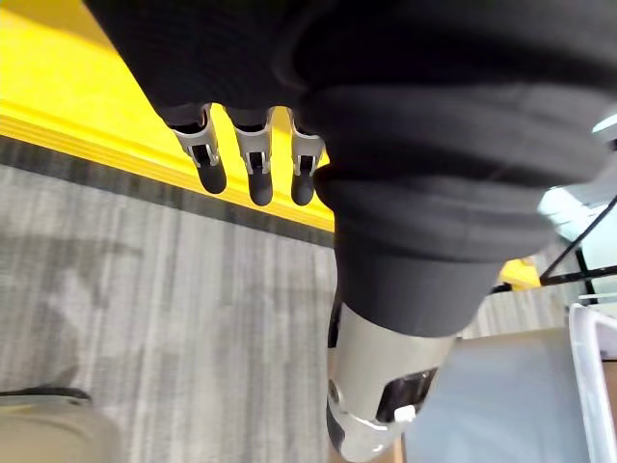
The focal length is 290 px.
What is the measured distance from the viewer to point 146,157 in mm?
403

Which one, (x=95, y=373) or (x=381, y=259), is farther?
(x=95, y=373)

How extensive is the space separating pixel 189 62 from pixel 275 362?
63.9 centimetres

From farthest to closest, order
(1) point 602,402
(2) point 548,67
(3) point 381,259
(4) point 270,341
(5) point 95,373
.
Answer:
(4) point 270,341 > (5) point 95,373 > (1) point 602,402 > (3) point 381,259 > (2) point 548,67

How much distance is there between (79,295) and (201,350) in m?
0.215

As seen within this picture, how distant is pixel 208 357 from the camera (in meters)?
0.550

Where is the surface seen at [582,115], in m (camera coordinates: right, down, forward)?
(0.043, -0.020, 0.046)

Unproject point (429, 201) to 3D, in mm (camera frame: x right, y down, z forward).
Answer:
(21, -7, 52)

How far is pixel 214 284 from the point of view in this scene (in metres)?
0.595

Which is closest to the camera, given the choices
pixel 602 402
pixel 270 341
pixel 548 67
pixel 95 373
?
pixel 548 67

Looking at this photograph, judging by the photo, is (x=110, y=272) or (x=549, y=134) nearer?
(x=549, y=134)

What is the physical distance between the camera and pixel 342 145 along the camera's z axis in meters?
0.056

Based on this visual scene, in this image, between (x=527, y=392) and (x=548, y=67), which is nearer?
(x=548, y=67)

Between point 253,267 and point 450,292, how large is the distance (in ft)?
2.035

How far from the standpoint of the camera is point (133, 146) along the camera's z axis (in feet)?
1.263

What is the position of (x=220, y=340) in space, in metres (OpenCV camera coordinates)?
(-0.185, 0.193, 0.571)

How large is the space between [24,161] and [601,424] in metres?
0.863

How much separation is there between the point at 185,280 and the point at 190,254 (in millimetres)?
53

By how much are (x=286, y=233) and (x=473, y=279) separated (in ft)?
2.262

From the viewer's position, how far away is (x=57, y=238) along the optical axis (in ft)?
1.528

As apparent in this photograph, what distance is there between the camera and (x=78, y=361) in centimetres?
44.1

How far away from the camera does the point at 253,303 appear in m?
0.633

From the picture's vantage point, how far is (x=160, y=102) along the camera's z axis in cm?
9.1
